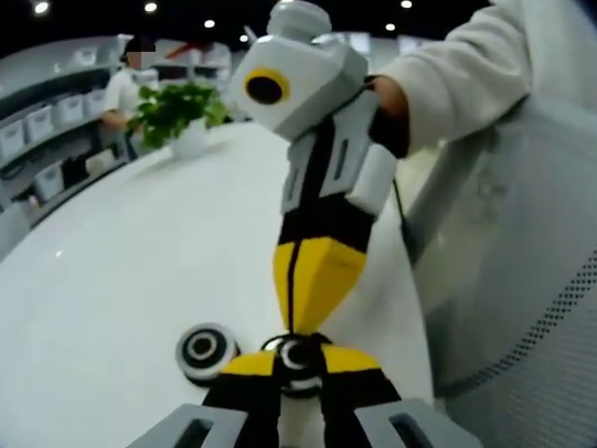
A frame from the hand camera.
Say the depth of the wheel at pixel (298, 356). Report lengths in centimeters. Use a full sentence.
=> The wheel at pixel (298, 356) has a depth from the camera of 11.7 cm.
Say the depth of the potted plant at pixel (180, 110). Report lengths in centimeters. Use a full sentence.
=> The potted plant at pixel (180, 110) has a depth from the camera of 62.3 cm.
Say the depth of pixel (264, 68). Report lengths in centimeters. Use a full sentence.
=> Pixel (264, 68) has a depth from the camera of 10.9 cm.
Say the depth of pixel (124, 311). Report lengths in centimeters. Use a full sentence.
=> Pixel (124, 311) has a depth from the camera of 16.9 cm.
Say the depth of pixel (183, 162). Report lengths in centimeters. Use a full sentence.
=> Pixel (183, 162) has a depth from the camera of 68.4 cm.
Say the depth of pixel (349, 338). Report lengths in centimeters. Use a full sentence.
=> Pixel (349, 338) has a depth from the camera of 14.4 cm.
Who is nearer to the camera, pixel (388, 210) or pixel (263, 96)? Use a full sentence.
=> Of pixel (263, 96) and pixel (388, 210), the one nearer the lens is pixel (263, 96).
